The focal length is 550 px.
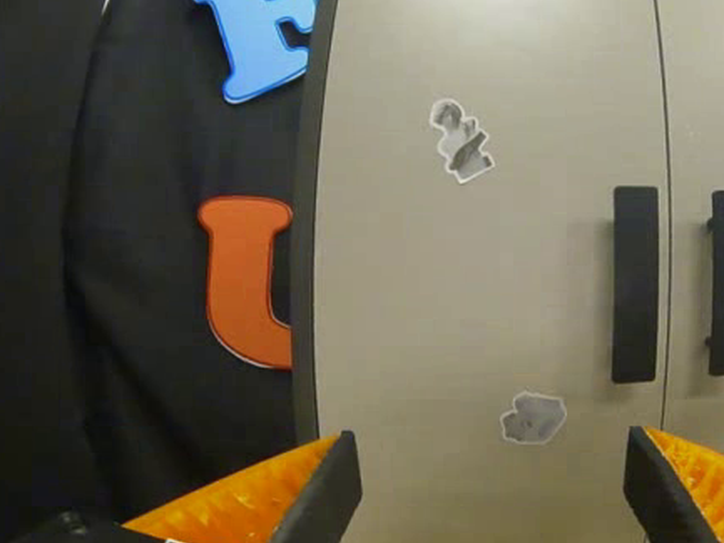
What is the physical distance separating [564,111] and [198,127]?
0.719 meters

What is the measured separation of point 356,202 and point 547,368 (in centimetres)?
19.4

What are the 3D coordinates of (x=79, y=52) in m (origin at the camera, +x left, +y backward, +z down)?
(0.541, -0.796, -0.404)

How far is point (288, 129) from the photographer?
902mm

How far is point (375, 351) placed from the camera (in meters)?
0.388

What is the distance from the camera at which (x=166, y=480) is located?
89.7cm

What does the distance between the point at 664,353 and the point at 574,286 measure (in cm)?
9.3

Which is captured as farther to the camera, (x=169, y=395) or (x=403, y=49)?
(x=169, y=395)

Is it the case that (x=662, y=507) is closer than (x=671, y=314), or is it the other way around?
(x=662, y=507)

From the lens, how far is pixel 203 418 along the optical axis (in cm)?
89.4

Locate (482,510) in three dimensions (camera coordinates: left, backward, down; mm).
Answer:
(-81, -381, 218)

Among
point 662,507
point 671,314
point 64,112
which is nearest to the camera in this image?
point 662,507

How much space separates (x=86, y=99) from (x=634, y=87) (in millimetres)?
925

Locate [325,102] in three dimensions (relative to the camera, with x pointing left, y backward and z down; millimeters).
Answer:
(32, -382, -140)

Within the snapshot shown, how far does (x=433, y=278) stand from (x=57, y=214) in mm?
731

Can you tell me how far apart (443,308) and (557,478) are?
178 millimetres

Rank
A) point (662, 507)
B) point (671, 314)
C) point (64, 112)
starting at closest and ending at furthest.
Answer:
point (662, 507)
point (671, 314)
point (64, 112)

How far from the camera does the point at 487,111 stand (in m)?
0.363

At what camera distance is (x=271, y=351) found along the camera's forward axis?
0.896 m

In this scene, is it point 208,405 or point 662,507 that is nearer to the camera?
point 662,507

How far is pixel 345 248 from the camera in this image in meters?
0.387

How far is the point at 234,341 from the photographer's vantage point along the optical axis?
2.944 ft

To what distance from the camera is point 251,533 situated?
0.101m
